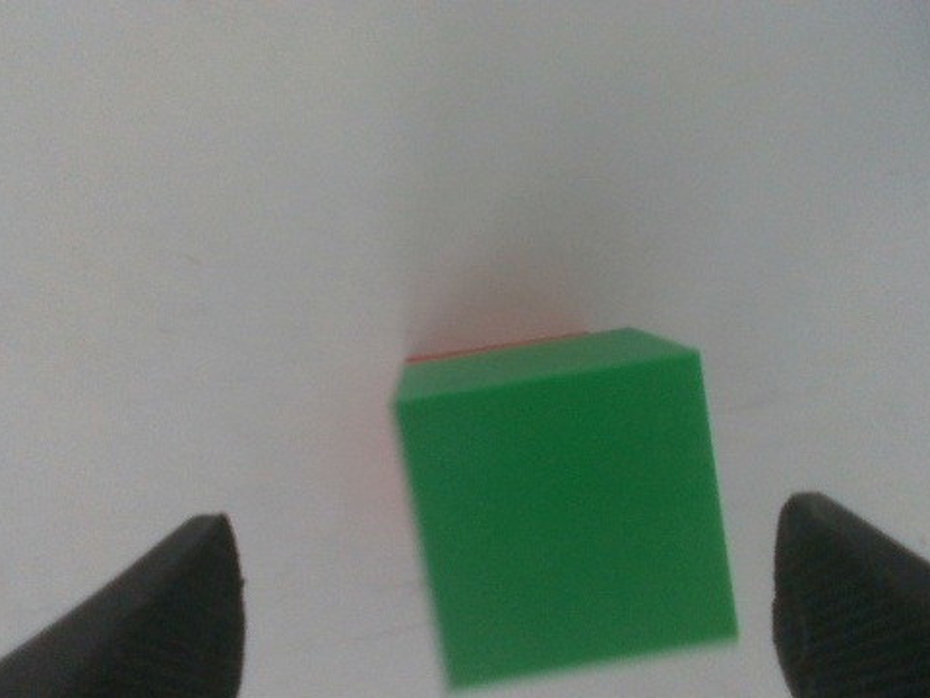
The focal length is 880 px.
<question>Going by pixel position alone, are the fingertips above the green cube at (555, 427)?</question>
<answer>No.</answer>
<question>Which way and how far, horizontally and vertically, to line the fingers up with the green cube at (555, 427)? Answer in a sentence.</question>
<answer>The horizontal and vertical correction to target the green cube is 0.6 cm to the right and 1.6 cm up.</answer>
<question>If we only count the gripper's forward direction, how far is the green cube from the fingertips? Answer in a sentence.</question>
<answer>The axial distance from the jaws to the green cube is 1.4 cm.</answer>
